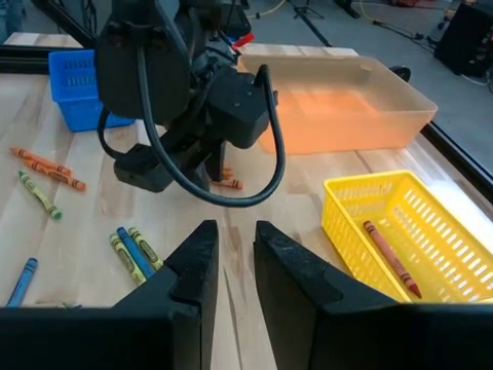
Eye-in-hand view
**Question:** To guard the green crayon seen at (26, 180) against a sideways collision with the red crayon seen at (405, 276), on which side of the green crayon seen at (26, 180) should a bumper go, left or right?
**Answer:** Right

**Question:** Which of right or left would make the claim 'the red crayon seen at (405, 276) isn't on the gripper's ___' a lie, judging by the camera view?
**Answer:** Right

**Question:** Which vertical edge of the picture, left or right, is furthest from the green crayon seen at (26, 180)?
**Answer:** Right

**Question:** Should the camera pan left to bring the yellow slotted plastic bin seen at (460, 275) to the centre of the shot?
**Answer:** No

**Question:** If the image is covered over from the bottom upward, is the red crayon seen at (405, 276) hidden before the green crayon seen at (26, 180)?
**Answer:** Yes

